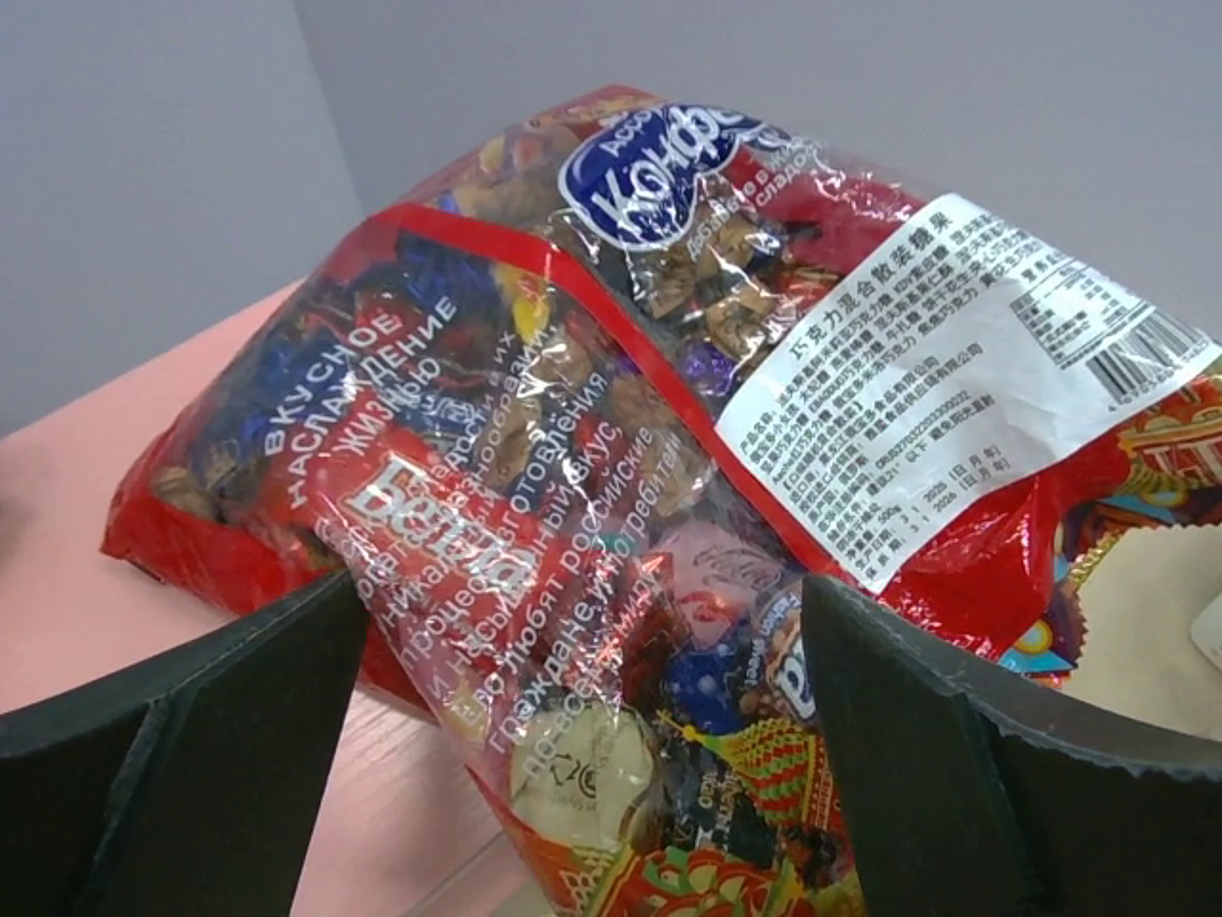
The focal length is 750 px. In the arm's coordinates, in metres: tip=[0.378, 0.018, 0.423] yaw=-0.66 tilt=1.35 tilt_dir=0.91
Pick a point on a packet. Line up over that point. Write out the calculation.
Packet: pixel (663, 362)
Where the gripper would land: (582, 591)
Error right in the picture: about 0.017 m
Error up in the picture: about 0.048 m
Picture right, in the arm's axes = (cos(yaw), sin(yaw)) = (cos(-0.66), sin(-0.66)) = (0.790, -0.613)
Picture up, in the arm's axes = (-sin(yaw), cos(yaw)) = (0.613, 0.790)
Move = error right * picture right + error up * picture up = 0.017 * (0.790, -0.613) + 0.048 * (0.613, 0.790) = (0.043, 0.027) m
Goal = tip + move = (0.378, 0.018) + (0.043, 0.027) = (0.421, 0.045) m
Length of the move = sqrt(0.043^2 + 0.027^2) = 0.051 m
Already lined up (within 0.02 m)? 0.051 >= 0.02, so no
